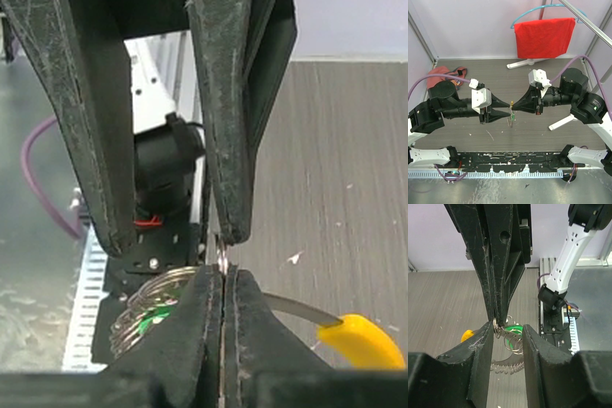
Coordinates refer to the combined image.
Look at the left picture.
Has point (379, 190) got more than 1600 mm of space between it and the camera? No.
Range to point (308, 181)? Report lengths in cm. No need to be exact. ~69 cm.
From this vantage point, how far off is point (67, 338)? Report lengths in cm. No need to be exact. ~60 cm.
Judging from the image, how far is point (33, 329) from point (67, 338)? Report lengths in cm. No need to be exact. ~4 cm.
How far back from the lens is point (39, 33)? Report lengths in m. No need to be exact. ~0.13 m.
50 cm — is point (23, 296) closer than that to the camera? No.
